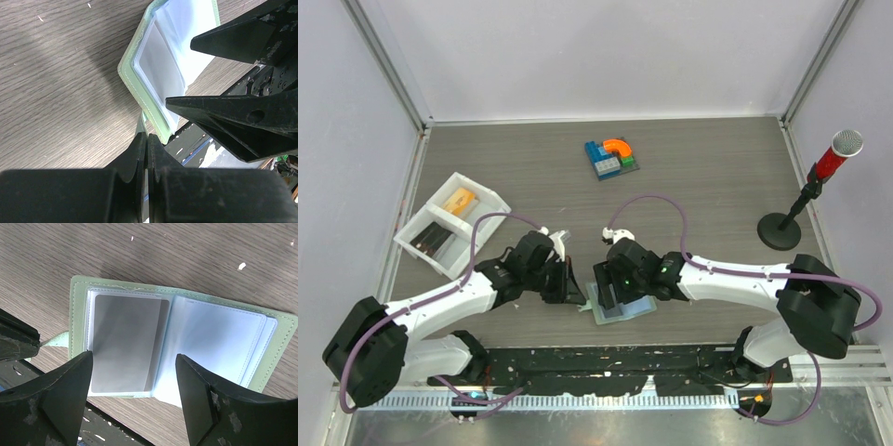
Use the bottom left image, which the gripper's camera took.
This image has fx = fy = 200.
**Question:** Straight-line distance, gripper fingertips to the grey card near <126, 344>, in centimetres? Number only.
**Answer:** 1.2

